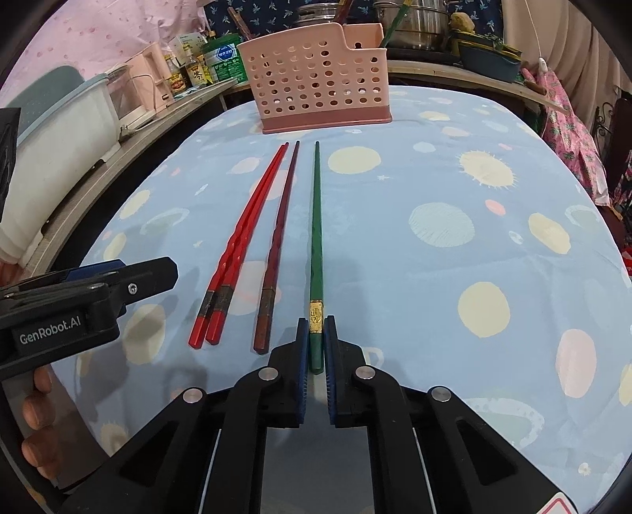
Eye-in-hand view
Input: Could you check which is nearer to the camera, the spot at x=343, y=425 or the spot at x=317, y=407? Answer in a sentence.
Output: Of the spot at x=343, y=425 and the spot at x=317, y=407, the shallower in depth is the spot at x=343, y=425.
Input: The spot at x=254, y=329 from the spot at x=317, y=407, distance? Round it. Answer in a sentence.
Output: As the crow flies, the spot at x=254, y=329 to the spot at x=317, y=407 is 0.06 metres.
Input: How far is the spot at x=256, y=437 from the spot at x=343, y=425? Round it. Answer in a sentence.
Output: In the real scene, the spot at x=256, y=437 and the spot at x=343, y=425 are separated by 0.03 metres, point to point.
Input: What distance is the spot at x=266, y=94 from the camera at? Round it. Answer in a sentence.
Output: The distance from the camera to the spot at x=266, y=94 is 0.26 metres.
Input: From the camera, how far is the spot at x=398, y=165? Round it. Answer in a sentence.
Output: Relative to the camera, the spot at x=398, y=165 sits at a depth of 0.21 metres.
